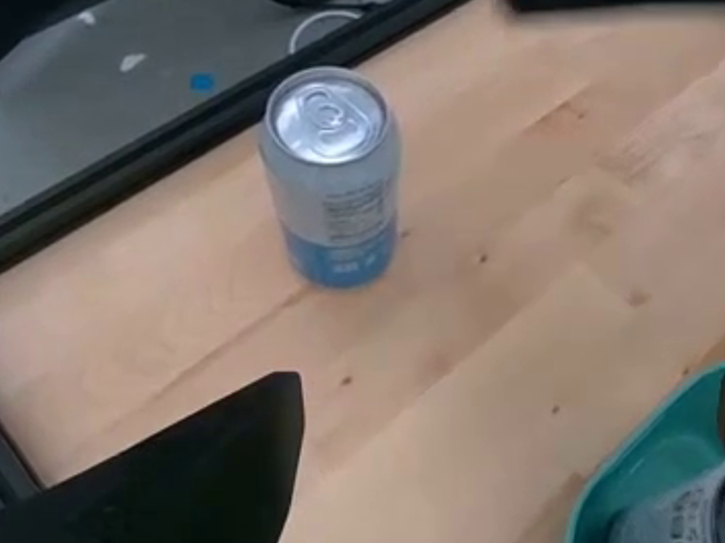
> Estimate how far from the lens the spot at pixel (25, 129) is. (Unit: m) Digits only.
1.588
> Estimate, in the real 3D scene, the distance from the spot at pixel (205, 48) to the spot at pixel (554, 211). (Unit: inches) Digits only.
56.8
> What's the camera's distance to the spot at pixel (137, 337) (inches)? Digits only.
15.4
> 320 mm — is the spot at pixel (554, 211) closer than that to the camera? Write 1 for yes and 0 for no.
0
